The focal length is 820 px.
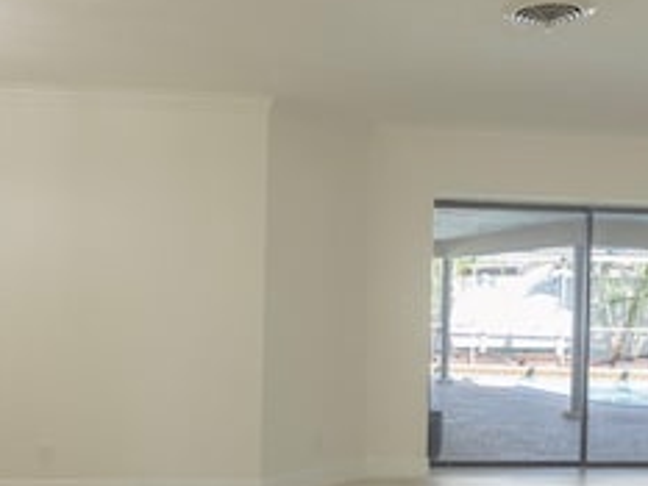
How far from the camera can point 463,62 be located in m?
4.10

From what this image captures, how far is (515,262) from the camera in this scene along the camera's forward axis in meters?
6.41

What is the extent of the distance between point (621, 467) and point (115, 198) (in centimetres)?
405

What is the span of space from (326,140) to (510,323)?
2217 mm

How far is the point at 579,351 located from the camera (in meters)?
6.08

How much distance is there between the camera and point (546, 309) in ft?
20.7

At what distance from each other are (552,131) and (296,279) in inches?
80.7

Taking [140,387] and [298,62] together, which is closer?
[298,62]

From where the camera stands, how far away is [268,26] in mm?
3720

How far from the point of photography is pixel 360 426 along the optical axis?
5.65m

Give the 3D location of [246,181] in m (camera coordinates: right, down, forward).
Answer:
(-0.45, -0.36, 5.13)

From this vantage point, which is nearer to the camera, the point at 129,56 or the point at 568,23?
the point at 568,23

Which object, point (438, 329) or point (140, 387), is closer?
point (140, 387)

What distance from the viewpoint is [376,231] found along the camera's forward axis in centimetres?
571

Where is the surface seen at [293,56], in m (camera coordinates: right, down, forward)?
(-0.13, -0.90, 4.16)

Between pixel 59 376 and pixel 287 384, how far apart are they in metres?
1.36

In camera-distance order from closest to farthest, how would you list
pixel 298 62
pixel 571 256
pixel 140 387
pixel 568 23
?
1. pixel 568 23
2. pixel 298 62
3. pixel 140 387
4. pixel 571 256

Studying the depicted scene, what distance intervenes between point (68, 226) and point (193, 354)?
1056mm

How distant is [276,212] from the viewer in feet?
17.1

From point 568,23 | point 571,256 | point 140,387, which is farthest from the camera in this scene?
point 571,256

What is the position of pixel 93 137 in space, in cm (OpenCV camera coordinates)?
(-135, -61, 515)

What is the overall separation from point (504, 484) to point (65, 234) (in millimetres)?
3241

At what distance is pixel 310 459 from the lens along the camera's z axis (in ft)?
17.5
